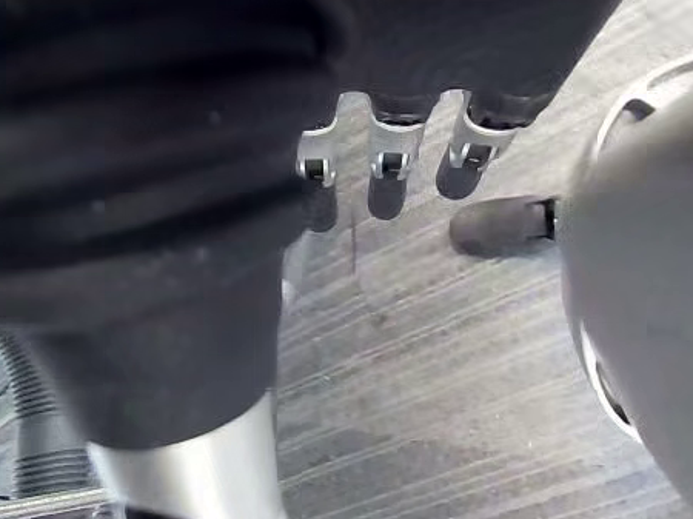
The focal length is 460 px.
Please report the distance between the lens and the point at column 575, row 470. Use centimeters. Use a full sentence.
The distance from the camera to the point at column 575, row 470 is 54.5 centimeters.
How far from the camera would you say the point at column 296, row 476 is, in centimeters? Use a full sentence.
The distance between the lens and the point at column 296, row 476 is 60.5 centimeters.
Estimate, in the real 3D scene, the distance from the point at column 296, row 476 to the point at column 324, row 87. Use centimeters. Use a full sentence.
The distance of the point at column 296, row 476 from the point at column 324, row 87 is about 62.6 centimeters.
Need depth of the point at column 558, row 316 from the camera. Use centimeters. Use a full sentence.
From the viewpoint of this photo, the point at column 558, row 316 is 55.0 centimeters away.
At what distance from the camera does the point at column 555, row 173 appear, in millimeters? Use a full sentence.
The point at column 555, row 173 appears at a camera distance of 554 millimeters.
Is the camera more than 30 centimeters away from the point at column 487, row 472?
yes
